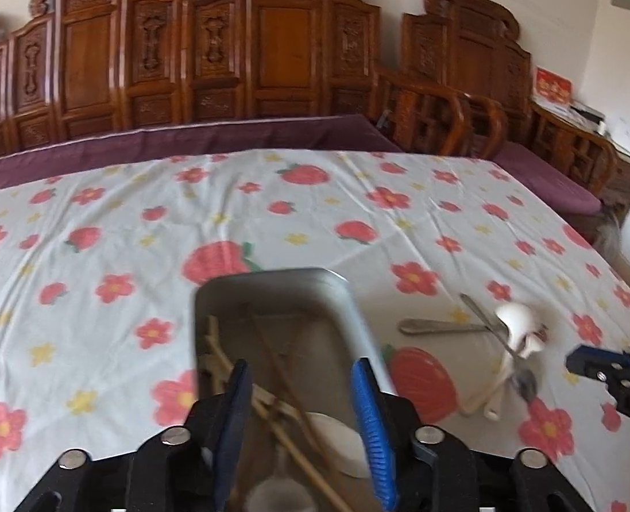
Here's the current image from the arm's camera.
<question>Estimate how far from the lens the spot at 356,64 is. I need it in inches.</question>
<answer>45.7 inches</answer>
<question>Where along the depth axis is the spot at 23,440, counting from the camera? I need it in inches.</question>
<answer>6.9 inches</answer>
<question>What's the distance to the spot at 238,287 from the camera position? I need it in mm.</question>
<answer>281 millimetres</answer>
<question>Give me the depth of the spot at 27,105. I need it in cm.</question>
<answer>88.9 centimetres</answer>
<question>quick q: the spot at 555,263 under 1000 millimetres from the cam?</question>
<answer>yes</answer>
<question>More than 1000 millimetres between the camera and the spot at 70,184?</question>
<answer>no</answer>
